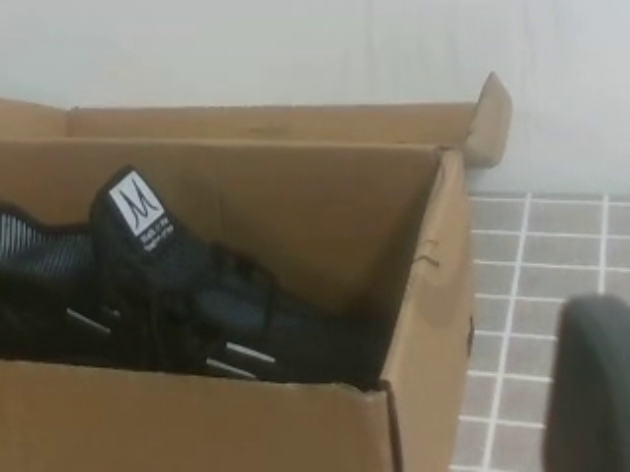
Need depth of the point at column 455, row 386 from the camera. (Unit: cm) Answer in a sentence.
The point at column 455, row 386 sits 60 cm from the camera.
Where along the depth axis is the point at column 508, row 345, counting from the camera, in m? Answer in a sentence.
The point at column 508, row 345 appears at a camera distance of 0.67 m.
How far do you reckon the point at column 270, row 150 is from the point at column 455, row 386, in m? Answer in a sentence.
From the point at column 270, row 150 to the point at column 455, row 386 it is 0.16 m.
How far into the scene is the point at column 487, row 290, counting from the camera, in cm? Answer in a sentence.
Relative to the camera, the point at column 487, row 290 sits at a depth of 72 cm.
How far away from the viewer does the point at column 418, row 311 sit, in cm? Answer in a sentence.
The distance between the lens and the point at column 418, row 311 is 49 cm.
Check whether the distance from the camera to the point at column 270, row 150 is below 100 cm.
yes
